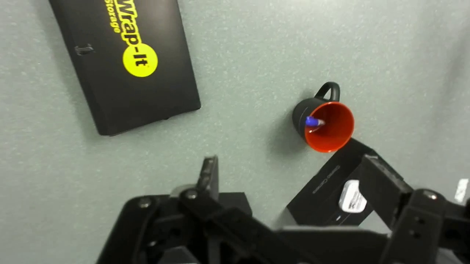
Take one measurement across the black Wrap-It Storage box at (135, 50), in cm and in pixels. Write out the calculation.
Real span ≈ 16.8 cm
Opposite edges: (75, 69), (184, 36)
Span in the image = √((184 - 75)² + (69 - 36)²) = 114 px
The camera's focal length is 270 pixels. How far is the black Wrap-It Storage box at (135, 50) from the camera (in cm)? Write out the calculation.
Distance from the camera = focal length × real span / span in the image = 270 × 16.8 / 114 = 39.8 cm
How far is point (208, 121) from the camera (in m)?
0.51
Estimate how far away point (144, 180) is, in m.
0.52
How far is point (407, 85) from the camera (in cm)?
54.7
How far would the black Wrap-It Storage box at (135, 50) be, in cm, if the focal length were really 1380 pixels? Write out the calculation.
Distance from the camera = focal length × real span / span in the image = 1380 × 16.8 / 114 = 203.4 cm
